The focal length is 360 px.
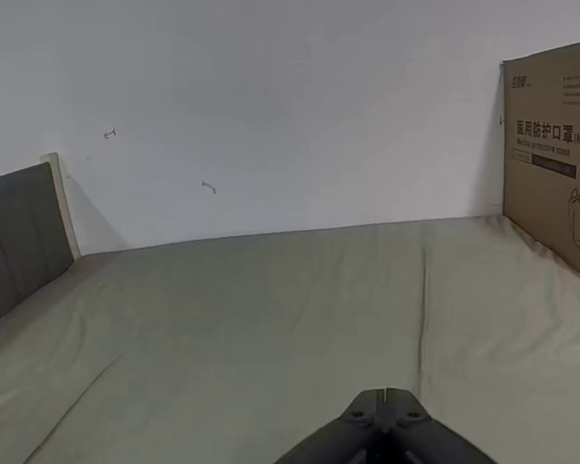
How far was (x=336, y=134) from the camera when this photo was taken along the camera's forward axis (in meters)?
1.018

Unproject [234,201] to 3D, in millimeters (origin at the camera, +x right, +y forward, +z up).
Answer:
(-173, 1119, 93)

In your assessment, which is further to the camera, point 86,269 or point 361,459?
point 86,269

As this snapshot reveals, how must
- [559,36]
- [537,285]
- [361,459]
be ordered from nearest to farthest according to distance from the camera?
[361,459] < [537,285] < [559,36]

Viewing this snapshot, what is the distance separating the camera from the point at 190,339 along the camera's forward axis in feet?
1.954

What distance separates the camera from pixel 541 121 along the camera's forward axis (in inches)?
27.89

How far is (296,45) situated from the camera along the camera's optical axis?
955 mm

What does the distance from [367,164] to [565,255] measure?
60.6cm

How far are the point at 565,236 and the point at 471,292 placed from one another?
0.311 m

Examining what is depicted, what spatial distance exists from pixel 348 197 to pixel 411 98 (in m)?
0.352

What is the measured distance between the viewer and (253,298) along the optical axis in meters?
0.709

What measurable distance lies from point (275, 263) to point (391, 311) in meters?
0.365

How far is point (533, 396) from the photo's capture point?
12.85 inches

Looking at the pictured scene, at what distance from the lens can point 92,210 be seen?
1.191 meters

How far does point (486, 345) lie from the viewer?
1.441 ft

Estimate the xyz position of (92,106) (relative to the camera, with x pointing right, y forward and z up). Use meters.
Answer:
(-0.684, 1.078, 0.410)

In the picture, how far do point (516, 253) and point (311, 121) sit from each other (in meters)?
0.665

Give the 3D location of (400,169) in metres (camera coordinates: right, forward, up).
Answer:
(0.324, 1.024, 0.190)

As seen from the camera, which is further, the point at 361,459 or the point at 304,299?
the point at 304,299

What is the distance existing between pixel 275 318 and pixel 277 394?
19.7 cm

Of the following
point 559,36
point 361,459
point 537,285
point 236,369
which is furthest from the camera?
point 559,36

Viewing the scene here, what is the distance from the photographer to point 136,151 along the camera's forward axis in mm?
1108
